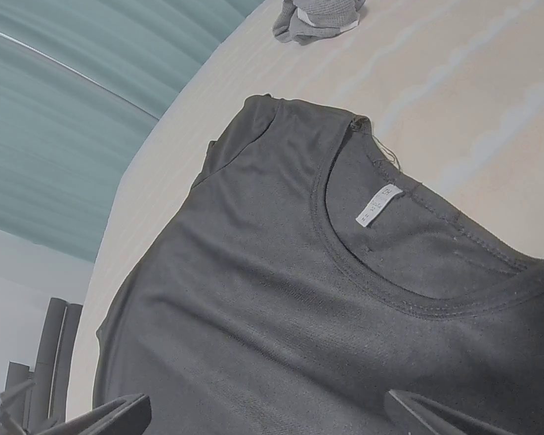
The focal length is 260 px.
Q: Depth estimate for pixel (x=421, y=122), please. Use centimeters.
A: 17.1cm.
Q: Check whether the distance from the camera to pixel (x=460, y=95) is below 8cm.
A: No.
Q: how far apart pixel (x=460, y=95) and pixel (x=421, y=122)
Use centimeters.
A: 3.8cm.
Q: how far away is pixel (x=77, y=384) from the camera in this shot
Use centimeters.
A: 49.2cm.
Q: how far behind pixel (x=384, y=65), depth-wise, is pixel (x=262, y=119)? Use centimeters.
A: 7.5cm.
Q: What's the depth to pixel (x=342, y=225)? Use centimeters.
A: 17.0cm.
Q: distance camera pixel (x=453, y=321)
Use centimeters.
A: 9.9cm.
